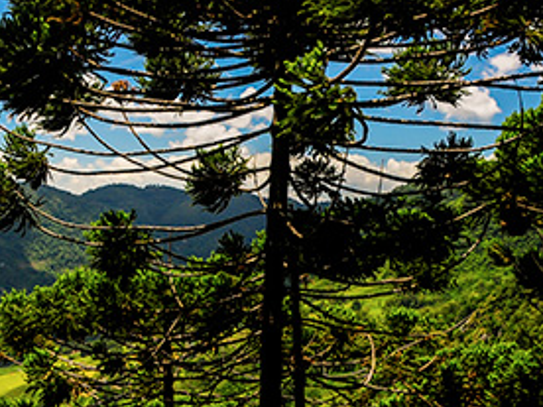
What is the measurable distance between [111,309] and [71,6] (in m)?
6.64

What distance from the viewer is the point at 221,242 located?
32.5ft

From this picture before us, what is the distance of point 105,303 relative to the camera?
11.6 meters

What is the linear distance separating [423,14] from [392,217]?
2263 millimetres

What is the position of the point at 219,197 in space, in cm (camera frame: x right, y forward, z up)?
(-78, 858, 7)

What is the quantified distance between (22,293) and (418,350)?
841cm

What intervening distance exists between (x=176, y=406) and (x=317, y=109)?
892 cm

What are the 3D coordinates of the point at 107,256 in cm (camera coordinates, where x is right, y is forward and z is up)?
(-224, 817, -71)

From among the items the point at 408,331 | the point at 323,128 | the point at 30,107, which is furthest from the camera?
the point at 408,331

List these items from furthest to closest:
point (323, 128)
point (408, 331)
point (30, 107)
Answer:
1. point (408, 331)
2. point (30, 107)
3. point (323, 128)

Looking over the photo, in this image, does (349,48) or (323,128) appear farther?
(349,48)

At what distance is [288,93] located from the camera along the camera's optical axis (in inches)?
230

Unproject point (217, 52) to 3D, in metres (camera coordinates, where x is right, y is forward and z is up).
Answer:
(-0.71, 7.43, 1.73)

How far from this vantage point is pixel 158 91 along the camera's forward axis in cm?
794

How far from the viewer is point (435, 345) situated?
45.5ft

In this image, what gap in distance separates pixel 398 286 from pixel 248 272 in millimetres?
1770

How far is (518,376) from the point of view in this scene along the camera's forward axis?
15376 millimetres

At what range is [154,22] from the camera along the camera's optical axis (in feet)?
23.5

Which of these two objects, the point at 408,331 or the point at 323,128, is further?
the point at 408,331

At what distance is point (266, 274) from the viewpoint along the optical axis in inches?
298

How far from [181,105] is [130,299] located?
6.00 meters

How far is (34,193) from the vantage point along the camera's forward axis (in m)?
8.44

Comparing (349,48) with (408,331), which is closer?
(349,48)
